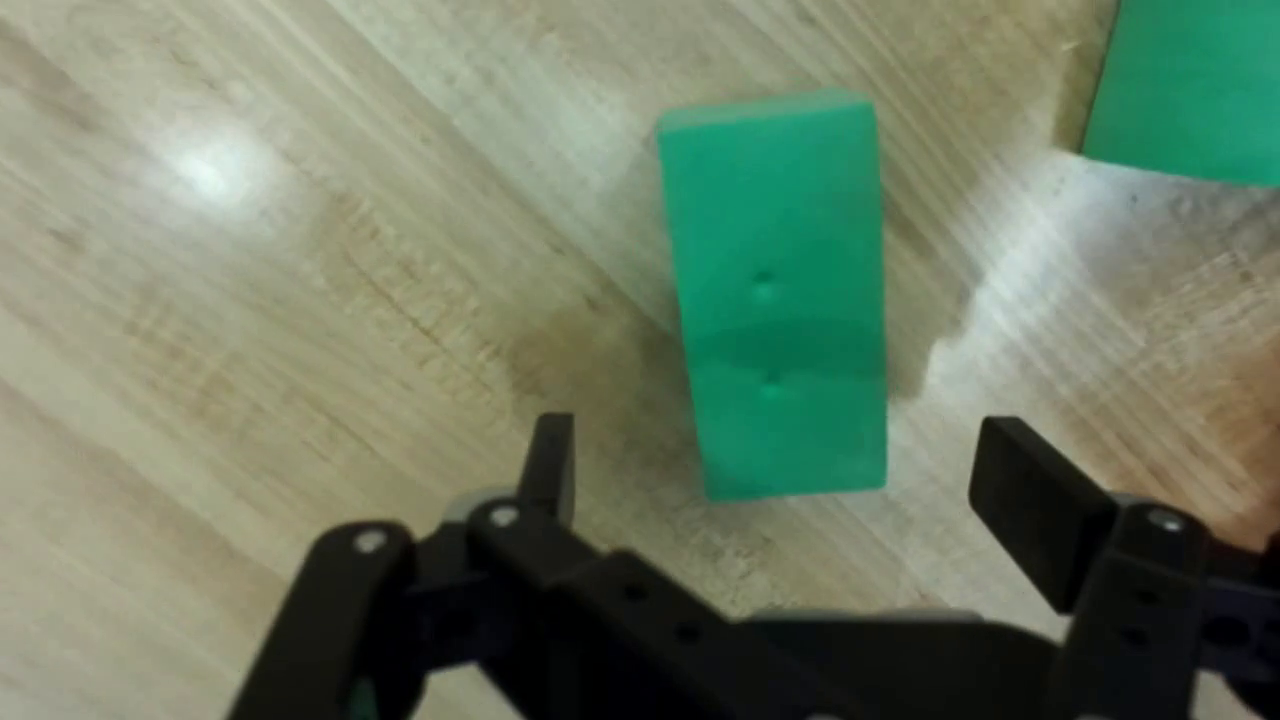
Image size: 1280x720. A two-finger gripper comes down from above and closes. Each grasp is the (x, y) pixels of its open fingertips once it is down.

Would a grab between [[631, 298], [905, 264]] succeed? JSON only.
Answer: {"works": true}

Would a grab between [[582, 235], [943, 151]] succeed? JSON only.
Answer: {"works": true}

